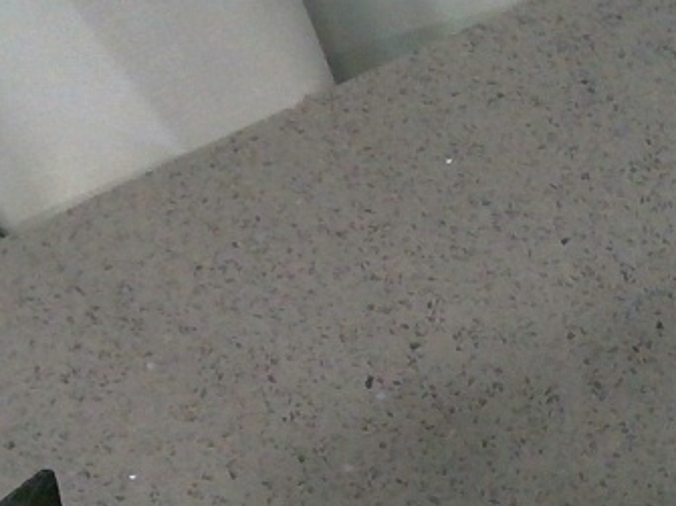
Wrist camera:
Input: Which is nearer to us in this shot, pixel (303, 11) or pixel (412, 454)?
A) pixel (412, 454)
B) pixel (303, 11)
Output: A
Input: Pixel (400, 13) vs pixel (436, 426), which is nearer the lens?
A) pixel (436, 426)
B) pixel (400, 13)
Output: A
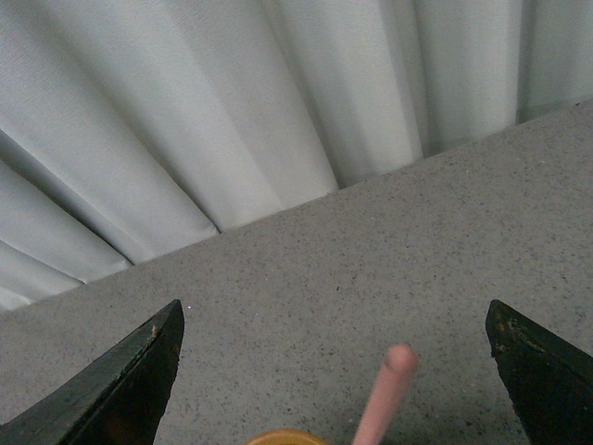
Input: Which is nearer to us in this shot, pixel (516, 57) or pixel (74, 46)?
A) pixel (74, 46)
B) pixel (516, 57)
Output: A
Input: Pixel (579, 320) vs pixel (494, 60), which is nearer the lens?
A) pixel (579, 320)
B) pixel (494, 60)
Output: A
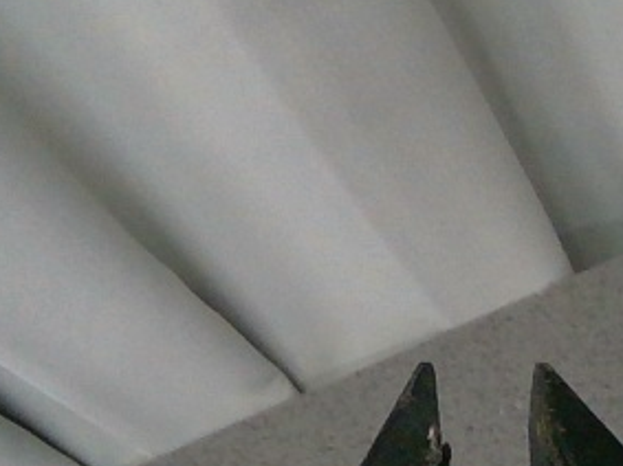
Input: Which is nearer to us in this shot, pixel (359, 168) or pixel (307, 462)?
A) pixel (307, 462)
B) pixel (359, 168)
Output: B
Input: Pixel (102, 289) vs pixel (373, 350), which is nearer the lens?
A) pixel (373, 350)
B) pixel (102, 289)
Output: B
